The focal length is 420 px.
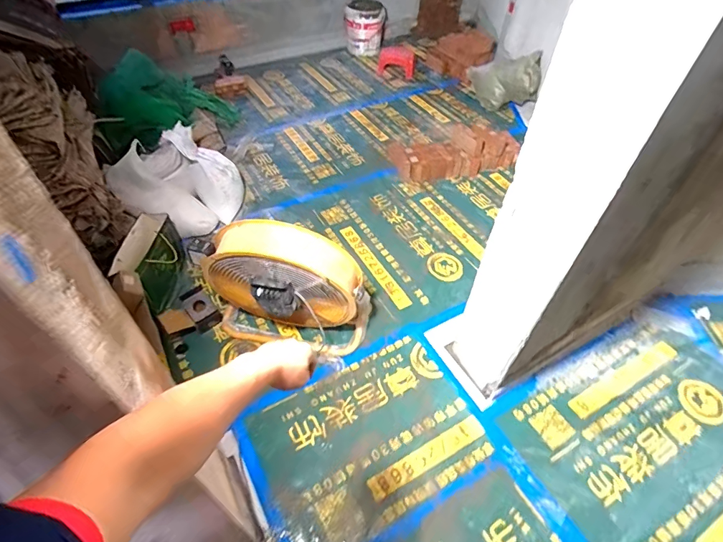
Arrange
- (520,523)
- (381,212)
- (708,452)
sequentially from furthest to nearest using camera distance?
(381,212) > (708,452) > (520,523)

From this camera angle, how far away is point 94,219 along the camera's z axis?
5.161 feet

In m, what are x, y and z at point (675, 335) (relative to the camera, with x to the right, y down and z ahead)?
(1.286, 0.263, 1.708)

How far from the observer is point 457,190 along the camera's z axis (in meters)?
2.354

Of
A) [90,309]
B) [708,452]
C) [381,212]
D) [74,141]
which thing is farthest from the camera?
[381,212]

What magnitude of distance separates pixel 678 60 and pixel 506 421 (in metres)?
1.189

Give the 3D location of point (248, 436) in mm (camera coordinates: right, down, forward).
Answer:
(-380, 557, 1403)

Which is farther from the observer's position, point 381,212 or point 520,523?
point 381,212

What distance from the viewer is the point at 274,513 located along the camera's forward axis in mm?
1246

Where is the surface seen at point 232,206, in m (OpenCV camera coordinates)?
(-0.676, -0.339, 2.175)

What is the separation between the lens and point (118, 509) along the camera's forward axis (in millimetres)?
308

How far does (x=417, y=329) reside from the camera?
1717mm

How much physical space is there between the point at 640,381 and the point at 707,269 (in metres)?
0.563

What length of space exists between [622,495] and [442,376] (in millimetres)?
664

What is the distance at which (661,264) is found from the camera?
4.985ft

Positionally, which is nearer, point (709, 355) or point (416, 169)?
point (709, 355)

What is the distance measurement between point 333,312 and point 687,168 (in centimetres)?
108.5

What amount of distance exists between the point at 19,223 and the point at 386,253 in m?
1.696

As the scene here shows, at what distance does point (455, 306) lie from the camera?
5.872 ft

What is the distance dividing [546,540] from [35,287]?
4.780 ft

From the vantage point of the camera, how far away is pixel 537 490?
1333mm

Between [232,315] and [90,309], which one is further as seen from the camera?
[232,315]

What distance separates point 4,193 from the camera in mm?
377
